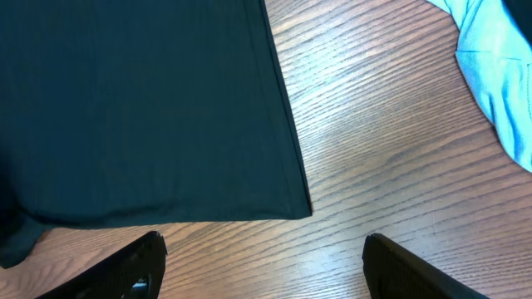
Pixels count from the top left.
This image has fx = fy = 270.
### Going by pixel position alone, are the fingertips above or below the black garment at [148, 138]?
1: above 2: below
2

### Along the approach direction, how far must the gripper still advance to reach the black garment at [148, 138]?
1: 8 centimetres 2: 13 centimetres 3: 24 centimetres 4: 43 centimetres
3

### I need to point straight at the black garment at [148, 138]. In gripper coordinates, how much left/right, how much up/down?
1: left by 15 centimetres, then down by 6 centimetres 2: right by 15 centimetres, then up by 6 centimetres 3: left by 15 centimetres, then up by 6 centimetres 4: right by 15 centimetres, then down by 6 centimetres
1

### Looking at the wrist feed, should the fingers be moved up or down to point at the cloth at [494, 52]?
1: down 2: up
2

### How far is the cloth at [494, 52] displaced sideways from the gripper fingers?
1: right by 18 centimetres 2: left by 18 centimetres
1

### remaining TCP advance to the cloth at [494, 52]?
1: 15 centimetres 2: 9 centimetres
1

